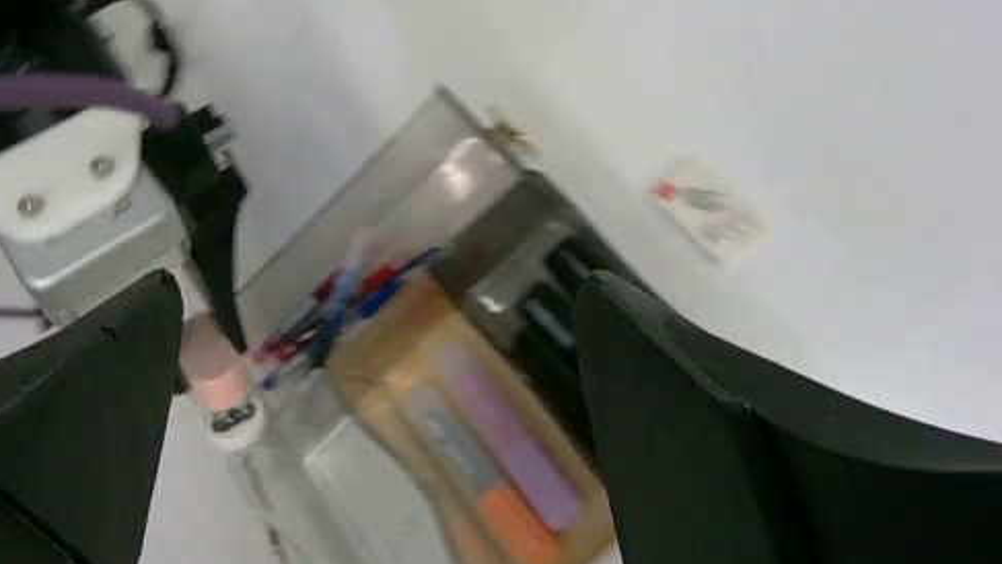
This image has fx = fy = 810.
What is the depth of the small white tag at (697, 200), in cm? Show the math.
Physical size ≈ 6.1 cm
Endpoints: (666, 169), (744, 247)
Apparent size = √((744 - 666)² + (247 - 169)²) = 110 px
Depth = focal length · physical size / apparent size = 810 · 6.1 / 110 = 44.9 cm
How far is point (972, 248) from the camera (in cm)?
38.9
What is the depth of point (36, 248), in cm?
20.4
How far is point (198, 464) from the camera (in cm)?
52.4
